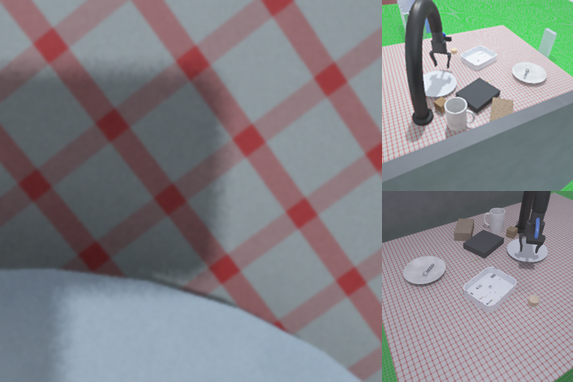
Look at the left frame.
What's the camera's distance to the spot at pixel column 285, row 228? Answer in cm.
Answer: around 18.3 cm
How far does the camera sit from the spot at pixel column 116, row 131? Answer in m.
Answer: around 0.172 m
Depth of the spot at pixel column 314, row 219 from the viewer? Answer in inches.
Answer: around 7.2 in
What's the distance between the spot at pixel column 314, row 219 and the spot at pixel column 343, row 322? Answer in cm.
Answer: around 2.3 cm
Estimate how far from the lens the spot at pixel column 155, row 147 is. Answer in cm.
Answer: around 17.4 cm
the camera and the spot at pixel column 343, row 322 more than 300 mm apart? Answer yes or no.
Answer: no
